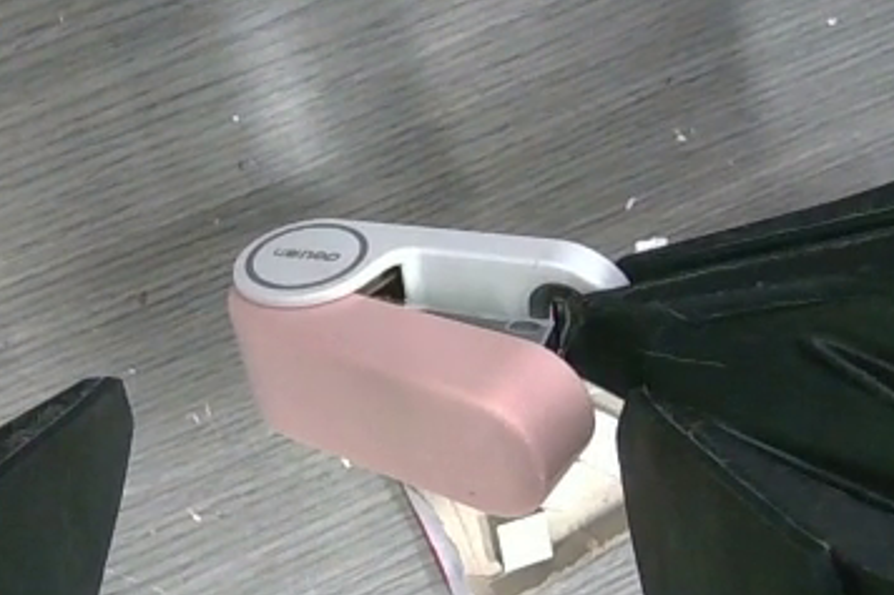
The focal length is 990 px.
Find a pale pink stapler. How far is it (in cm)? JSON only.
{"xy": [393, 352], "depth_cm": 14.3}
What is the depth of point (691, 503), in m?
0.115
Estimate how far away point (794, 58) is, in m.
0.223
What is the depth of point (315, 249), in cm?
16.5
